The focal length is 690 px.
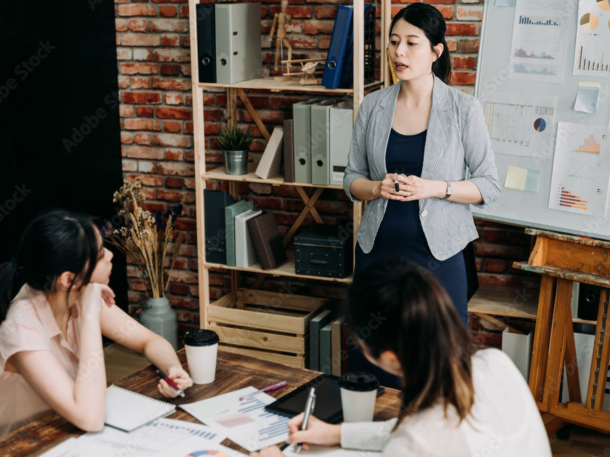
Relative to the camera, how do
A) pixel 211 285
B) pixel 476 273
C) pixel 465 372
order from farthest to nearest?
1. pixel 211 285
2. pixel 476 273
3. pixel 465 372

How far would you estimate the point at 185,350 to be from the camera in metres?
1.73

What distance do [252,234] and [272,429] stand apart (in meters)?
1.81

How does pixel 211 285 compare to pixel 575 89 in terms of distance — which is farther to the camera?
pixel 211 285

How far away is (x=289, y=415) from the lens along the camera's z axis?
1.46m

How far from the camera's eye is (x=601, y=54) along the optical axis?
2412mm

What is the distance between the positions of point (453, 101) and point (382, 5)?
856mm

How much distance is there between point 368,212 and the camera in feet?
7.93

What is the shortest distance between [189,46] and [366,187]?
61.8 inches

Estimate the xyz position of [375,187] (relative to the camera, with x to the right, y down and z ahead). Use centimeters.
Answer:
(24, -14, 231)

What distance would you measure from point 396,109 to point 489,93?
520mm

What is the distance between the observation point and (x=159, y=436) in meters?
1.37

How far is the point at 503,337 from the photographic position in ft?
9.44

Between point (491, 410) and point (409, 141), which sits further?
point (409, 141)

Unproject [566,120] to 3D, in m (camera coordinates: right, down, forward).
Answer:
(0.94, -0.39, 2.52)

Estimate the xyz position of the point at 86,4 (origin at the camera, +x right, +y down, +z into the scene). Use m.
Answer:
(-1.06, -1.08, 3.32)

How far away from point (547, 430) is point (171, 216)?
78.7 inches

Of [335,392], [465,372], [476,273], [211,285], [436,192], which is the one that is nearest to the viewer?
[465,372]

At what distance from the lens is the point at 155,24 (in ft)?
11.4

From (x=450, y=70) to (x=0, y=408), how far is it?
181 cm

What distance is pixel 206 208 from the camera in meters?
3.24

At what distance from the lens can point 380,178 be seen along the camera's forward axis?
236 cm

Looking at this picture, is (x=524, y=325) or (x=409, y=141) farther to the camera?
(x=524, y=325)
